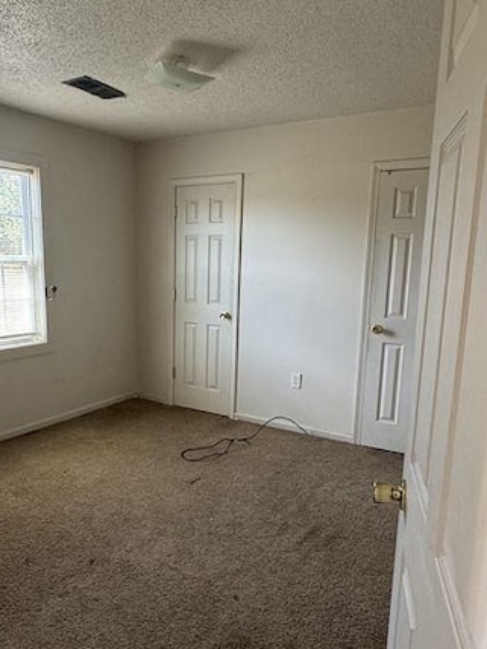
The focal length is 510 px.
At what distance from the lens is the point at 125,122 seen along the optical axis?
3.99 meters

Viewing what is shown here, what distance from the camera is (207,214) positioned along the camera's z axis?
14.6ft

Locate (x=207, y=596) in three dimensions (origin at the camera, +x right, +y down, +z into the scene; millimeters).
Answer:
(-168, 1168, 2107)

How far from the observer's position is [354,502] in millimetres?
3024

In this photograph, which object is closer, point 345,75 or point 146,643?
point 146,643

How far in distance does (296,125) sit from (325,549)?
3016 millimetres

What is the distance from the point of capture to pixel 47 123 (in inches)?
152

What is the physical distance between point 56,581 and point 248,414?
97.1 inches

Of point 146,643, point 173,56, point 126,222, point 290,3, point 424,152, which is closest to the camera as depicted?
point 146,643

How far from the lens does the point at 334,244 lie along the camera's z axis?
13.1ft

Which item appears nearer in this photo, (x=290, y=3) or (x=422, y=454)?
(x=422, y=454)

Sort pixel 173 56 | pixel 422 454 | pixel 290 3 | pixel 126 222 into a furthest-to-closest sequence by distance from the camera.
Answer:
pixel 126 222 > pixel 173 56 > pixel 290 3 > pixel 422 454

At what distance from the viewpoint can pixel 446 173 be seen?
0.99m

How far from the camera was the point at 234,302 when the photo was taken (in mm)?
4396

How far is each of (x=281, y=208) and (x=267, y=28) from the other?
1.80 meters

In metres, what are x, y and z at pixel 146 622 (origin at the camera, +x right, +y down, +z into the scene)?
(-0.39, 1.19, 1.93)

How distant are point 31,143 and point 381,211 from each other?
8.59ft

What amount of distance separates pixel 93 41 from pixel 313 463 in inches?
112

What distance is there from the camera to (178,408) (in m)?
4.69

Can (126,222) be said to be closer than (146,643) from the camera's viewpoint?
No

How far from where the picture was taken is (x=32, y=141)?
3773 millimetres

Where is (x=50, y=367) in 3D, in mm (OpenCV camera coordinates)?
(-1611, 368, 4058)

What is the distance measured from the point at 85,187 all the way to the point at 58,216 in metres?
0.39
